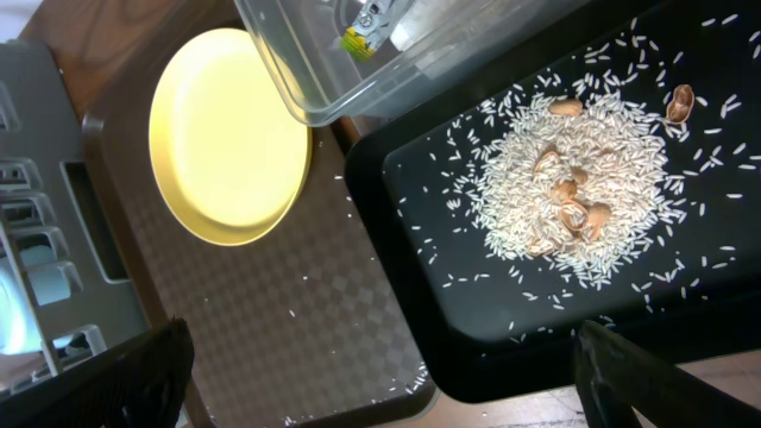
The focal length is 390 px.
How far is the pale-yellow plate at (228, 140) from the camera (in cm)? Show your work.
True size ≈ 17.9 cm
Opposite edges: (170, 61), (274, 226)
Size in the image = sqrt((274 - 170)^2 + (226 - 61)^2) = 195 px
Depth = focal length * true size / size in the image = 390 * 17.9 / 195 = 35.8 cm
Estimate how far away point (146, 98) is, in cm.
39.4
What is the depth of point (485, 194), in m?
0.262
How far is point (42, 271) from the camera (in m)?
0.373
